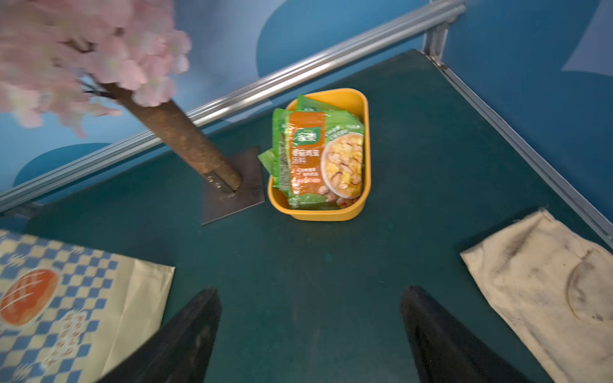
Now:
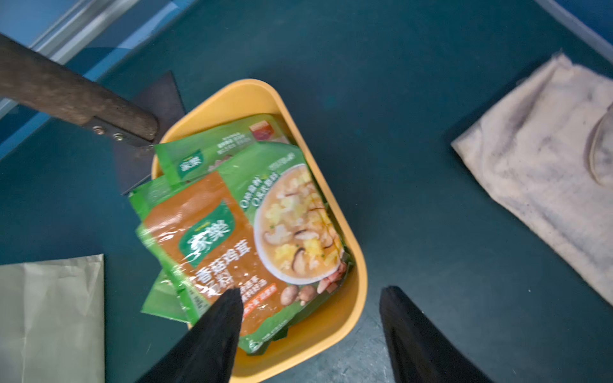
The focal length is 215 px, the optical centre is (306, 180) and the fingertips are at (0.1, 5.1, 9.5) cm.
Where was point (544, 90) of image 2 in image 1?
[533, 232]
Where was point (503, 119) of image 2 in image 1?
[501, 245]
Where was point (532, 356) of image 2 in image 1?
out of view
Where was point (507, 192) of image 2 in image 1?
[502, 304]
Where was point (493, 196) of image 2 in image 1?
[490, 303]
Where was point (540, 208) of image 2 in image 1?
[528, 324]
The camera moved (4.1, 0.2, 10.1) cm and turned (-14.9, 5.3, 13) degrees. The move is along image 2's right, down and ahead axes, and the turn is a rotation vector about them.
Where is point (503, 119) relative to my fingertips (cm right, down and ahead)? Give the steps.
Match in image 1: (501, 245)
Lens distortion: small
Without the rotation = (501, 245) rotated by (14.9, -5.3, -13) degrees = (467, 146)
Disparity in x = 467 − 503 = -36 px
Pixels from centre = 467 − 306 = 161 px
Depth = (focal length × move right − pixels from centre × move ahead) / disparity = (215 × 4.1 − 161 × 10.1) / (-36) = (881.5 − 1626.1) / (-36) = -744.6 / (-36) = 20.7 cm
Right of the camera ≈ 19.0 cm
Down from the camera ≈ -5.5 cm
From the fingertips = (right, down, depth) − fingertips = (19.0, -5.5, 20.7) − (0.1, 5.1, 9.5) = (18.9, -10.6, 11.2) cm
Between the fingers? no
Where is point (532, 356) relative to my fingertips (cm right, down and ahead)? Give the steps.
Match in image 1: out of view, so can't triangulate
Depth by eye ≈ 17.5 cm
Right of the camera ≈ 18.4 cm
Down from the camera ≈ 13.5 cm
From the fingertips = (right, down, depth) − fingertips = (18.4, 13.5, 17.5) − (0.1, 5.1, 9.5) = (18.3, 8.4, 8.0) cm
Between the fingers? no
